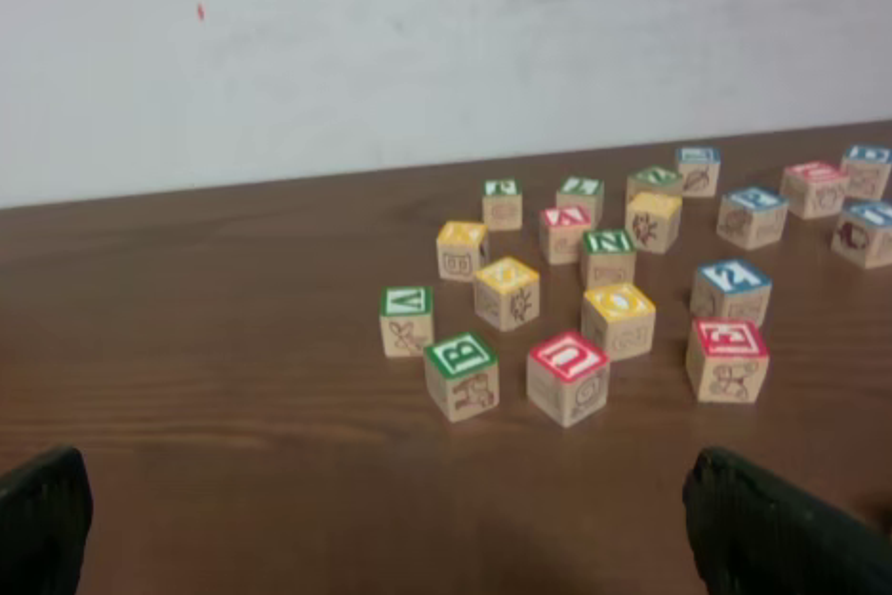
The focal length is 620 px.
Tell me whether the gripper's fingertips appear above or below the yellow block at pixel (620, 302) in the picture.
below
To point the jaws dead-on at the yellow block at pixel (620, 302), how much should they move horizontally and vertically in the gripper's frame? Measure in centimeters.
right: 13.3 cm, down: 9.8 cm
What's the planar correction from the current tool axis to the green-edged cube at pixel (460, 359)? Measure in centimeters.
right: 4.1 cm, down: 11.2 cm
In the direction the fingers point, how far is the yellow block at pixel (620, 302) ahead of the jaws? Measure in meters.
0.229 m
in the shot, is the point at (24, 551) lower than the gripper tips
yes
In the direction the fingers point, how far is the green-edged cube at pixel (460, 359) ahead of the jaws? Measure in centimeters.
19.4 cm
